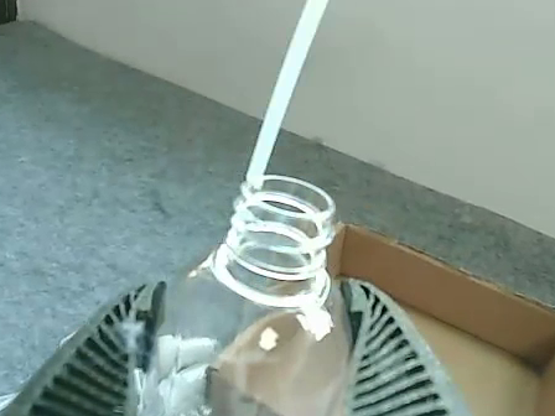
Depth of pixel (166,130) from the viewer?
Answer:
~21 inches
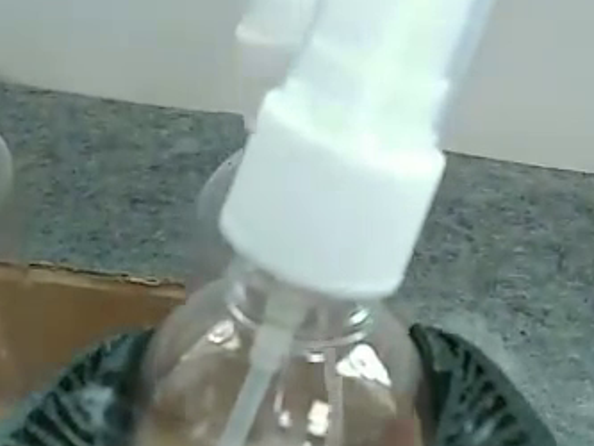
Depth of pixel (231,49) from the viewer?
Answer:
~13 inches
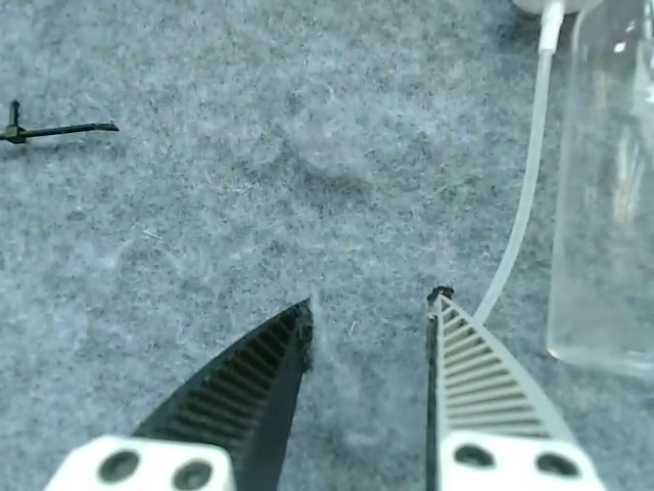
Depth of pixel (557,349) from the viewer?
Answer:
~5 inches
